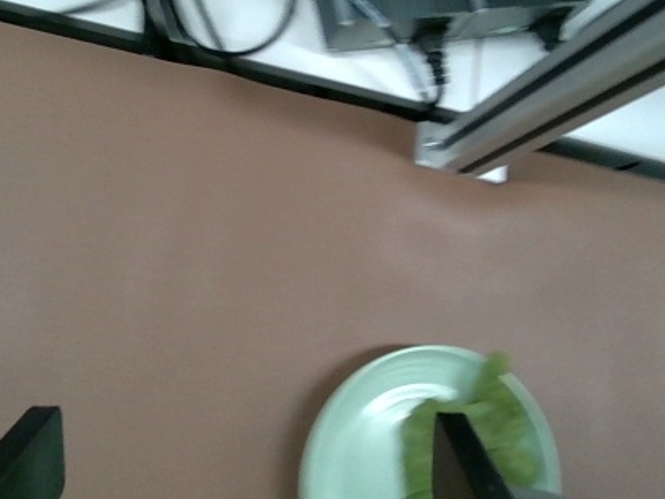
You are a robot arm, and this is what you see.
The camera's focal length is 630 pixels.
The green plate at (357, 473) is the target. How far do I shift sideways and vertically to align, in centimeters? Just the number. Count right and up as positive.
[+6.0, -16.2]
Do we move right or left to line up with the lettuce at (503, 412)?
right
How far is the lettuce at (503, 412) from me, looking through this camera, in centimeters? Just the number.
48.5
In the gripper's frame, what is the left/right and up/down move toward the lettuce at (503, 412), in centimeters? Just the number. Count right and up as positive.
[+17.6, -12.7]
